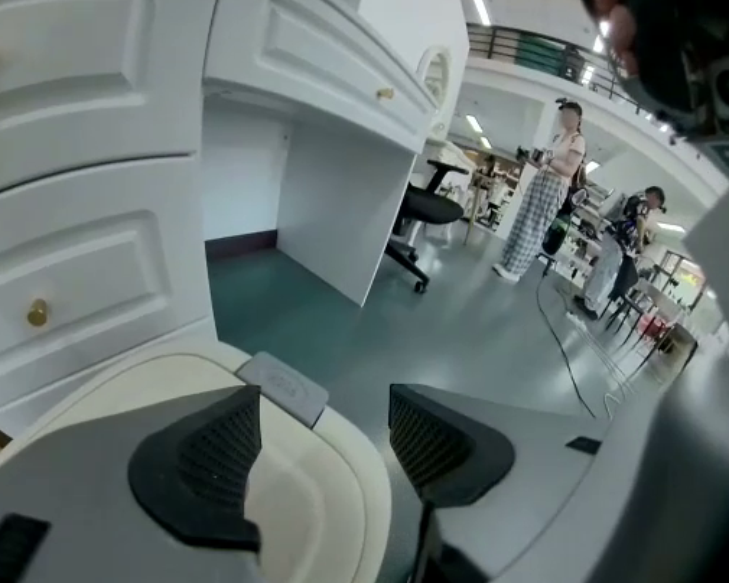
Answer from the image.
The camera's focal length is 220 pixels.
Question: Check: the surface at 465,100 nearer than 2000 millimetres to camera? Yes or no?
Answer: No.

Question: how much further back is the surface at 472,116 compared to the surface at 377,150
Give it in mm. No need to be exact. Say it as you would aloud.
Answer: Three thousand three hundred eighty-six millimetres.

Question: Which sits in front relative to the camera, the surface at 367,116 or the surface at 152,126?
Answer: The surface at 152,126.

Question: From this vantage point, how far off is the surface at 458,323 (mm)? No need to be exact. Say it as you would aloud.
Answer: One thousand seventeen millimetres.

